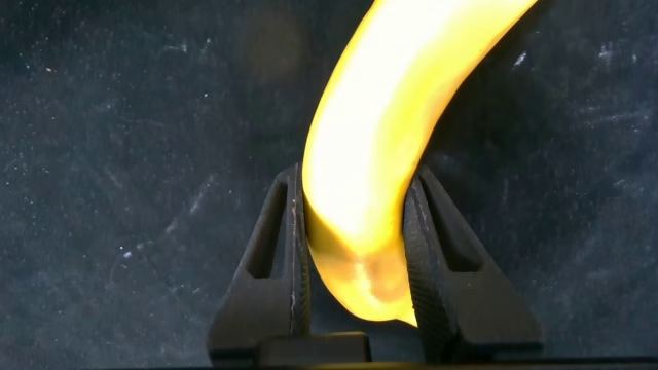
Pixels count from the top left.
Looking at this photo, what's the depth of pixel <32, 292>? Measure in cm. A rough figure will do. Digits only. 15
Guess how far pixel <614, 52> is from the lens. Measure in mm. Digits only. 110
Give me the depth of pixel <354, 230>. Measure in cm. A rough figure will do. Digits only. 10
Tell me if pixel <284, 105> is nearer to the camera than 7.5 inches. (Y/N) Y
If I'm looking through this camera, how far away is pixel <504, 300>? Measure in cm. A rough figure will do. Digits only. 7
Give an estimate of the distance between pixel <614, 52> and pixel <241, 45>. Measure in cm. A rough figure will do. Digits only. 13
